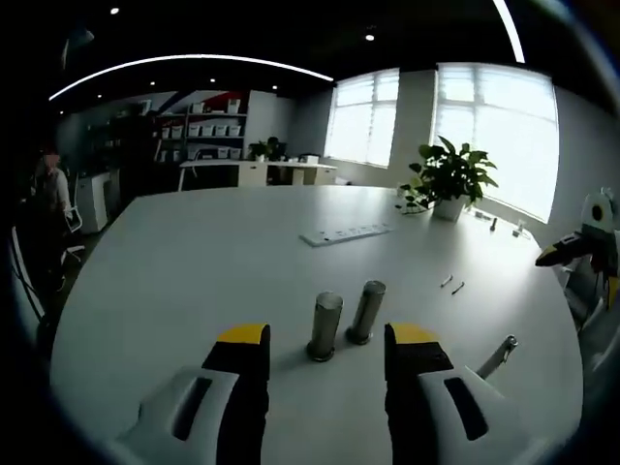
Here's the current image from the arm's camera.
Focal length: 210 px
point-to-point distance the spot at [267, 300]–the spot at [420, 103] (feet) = 10
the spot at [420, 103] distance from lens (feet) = 7
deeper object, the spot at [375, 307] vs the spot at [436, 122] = spot at [436, 122]
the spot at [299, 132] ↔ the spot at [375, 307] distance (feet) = 18
